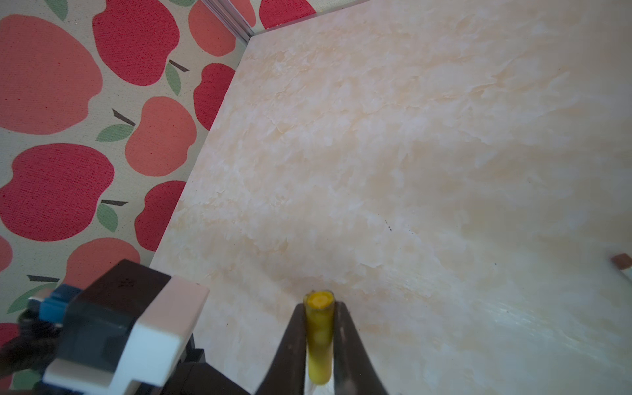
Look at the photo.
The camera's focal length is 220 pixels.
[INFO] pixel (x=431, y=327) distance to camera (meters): 0.21
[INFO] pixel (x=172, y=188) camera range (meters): 0.59
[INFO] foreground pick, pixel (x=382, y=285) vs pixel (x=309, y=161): pixel (x=382, y=285)
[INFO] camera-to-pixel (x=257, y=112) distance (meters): 0.49
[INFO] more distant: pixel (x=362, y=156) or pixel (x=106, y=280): pixel (x=362, y=156)
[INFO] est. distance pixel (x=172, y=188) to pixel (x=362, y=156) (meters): 0.53
